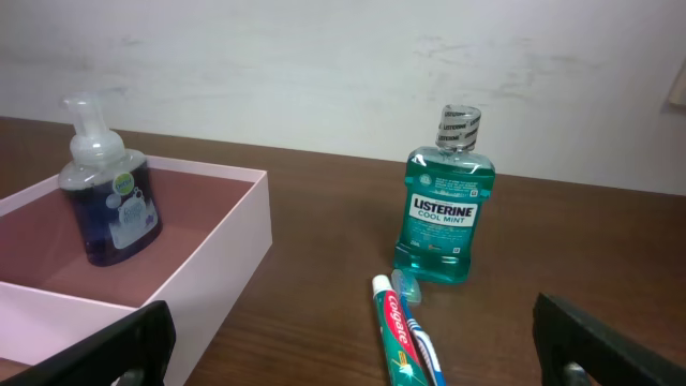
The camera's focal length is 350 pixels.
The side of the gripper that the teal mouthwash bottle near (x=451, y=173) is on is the right.
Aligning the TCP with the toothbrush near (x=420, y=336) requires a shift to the right.
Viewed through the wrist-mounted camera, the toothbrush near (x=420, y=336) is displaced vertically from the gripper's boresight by 151 millimetres down.
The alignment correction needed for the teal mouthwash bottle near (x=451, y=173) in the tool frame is 94 millimetres to the right and 38 millimetres down.
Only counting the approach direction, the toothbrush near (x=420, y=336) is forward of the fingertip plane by 135 millimetres.
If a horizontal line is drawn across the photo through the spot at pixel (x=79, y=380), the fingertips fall above it.
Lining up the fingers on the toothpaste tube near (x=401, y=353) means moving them 46 millimetres to the right and 150 millimetres down.
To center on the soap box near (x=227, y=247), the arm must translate left.
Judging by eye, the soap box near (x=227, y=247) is 290 millimetres from the camera.
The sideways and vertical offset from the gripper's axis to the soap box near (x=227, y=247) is 95 millimetres to the left and 92 millimetres down.
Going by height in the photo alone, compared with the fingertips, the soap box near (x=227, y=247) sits higher.
